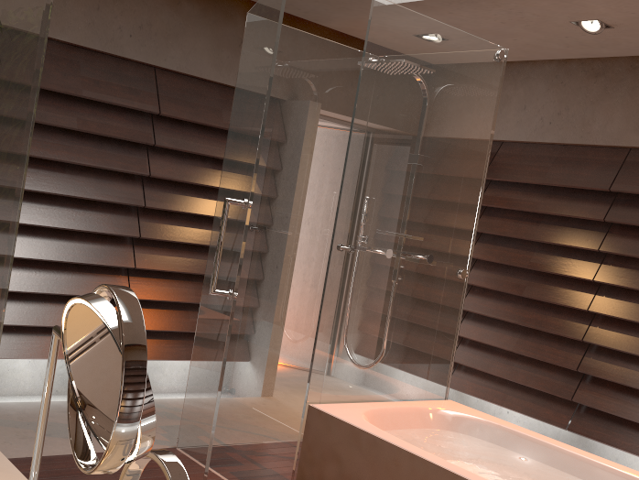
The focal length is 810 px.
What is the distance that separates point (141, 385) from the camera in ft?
2.37

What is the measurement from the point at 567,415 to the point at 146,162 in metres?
3.06

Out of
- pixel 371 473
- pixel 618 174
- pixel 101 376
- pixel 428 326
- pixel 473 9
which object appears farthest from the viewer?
pixel 618 174

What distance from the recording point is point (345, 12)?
490cm

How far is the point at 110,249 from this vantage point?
4823 mm

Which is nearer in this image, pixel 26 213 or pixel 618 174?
pixel 26 213

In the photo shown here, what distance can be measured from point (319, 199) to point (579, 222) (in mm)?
1902

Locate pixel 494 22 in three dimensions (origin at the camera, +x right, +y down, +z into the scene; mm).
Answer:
(985, -1224, 4606)

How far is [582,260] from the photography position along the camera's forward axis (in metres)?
5.25

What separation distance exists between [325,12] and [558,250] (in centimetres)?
217

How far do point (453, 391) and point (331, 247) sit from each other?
121 inches

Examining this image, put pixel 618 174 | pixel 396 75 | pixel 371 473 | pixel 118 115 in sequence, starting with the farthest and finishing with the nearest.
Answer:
pixel 618 174
pixel 118 115
pixel 396 75
pixel 371 473

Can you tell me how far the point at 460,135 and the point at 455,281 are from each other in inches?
27.2

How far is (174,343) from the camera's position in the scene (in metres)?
5.21

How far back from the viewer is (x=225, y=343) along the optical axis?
10.5ft

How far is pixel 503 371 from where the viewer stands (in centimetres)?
557

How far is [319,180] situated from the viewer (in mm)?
4418

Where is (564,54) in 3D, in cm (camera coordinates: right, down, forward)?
(152, -115, 511)

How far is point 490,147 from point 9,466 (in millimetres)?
2755

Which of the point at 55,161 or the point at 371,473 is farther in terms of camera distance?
the point at 55,161

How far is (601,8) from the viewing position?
4.04 metres

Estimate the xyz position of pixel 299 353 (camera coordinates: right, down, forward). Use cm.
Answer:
(-11, 62, 449)

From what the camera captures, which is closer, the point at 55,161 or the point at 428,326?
the point at 428,326
